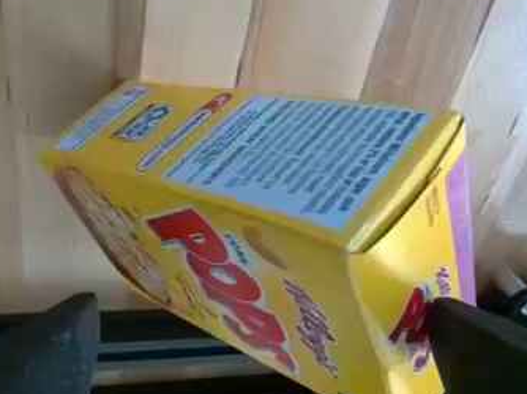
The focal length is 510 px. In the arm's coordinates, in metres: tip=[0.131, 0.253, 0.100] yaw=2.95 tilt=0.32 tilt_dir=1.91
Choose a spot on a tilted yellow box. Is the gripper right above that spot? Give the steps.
Tilted yellow box: at (273, 249)
Going straight down, the gripper lands at: (263, 302)
Error right in the image ≈ 0.000 m
Error up in the image ≈ 0.018 m
Image right, in the arm's axes = (cos(yaw), sin(yaw)) = (cos(2.95), sin(2.95)) = (-0.982, 0.190)
Image up, in the arm's axes = (-sin(yaw), cos(yaw)) = (-0.190, -0.982)
Move = error right × image right + error up × image up = 0.000 × (-0.982, 0.190) + 0.018 × (-0.190, -0.982) = (-0.003, -0.018) m
Target = tip + move = (0.131, 0.253) + (-0.003, -0.018) = (0.128, 0.235) m
Distance to move = √((-0.003)² + (-0.018)²) = 0.018 m
Lined up (within 0.02 m)? 0.018 < 0.02, so yes
